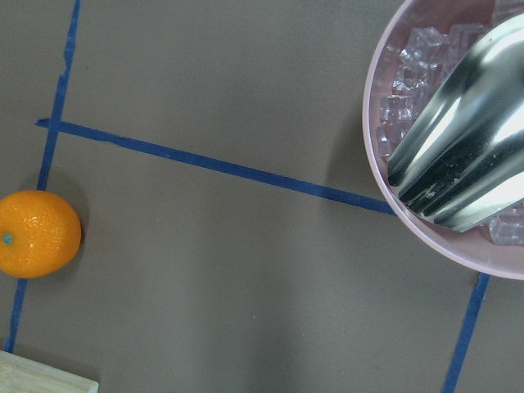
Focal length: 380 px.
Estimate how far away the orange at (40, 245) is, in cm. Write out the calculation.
Real span ≈ 7.2 cm
Edge pixels: (40, 191), (40, 276)
Span in the image = 276 - 191 = 85 px
Distance = focal length * real span / span in the image = 380 * 7.2 / 85 = 32.2 cm
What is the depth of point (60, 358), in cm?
36.6
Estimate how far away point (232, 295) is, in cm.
34.3
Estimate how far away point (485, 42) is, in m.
0.22
